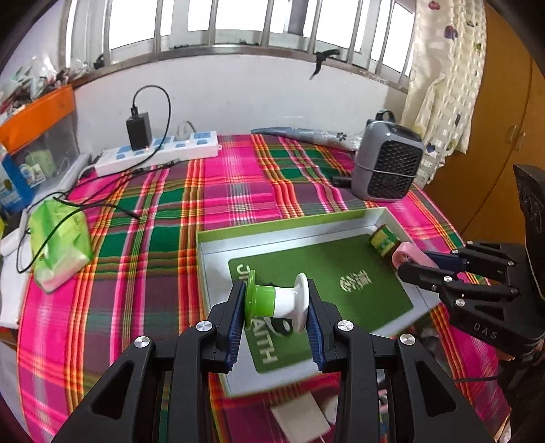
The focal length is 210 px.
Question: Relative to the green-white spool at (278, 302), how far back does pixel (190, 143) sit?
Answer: Just about 23.7 centimetres.

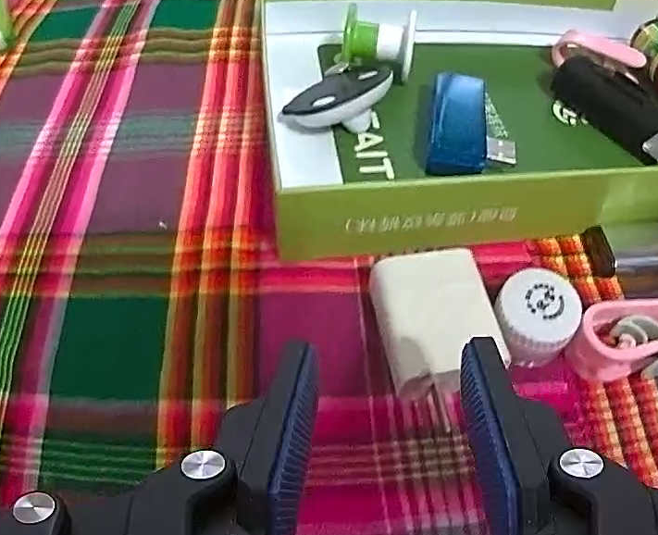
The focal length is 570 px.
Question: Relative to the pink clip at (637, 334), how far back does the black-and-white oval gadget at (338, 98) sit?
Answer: Just about 4.3 centimetres.

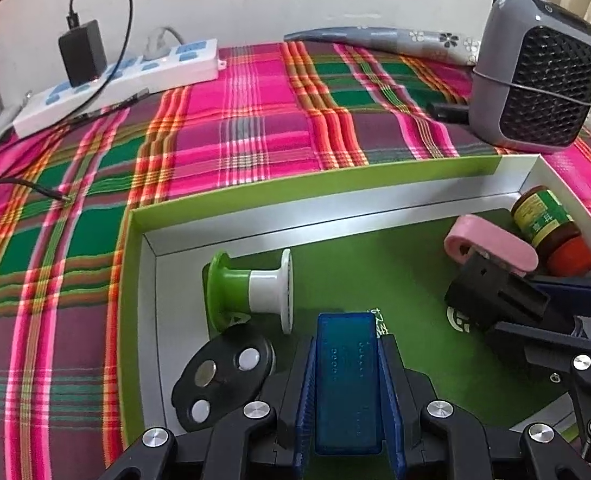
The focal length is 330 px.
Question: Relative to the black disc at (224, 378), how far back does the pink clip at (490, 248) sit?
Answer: Just about 3.0 centimetres.

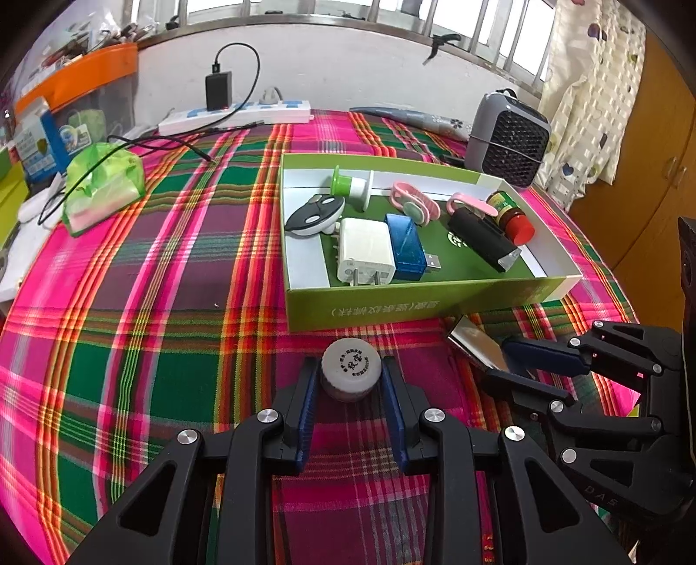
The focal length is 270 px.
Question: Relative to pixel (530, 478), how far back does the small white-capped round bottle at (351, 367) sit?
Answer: Just about 6.4 centimetres.

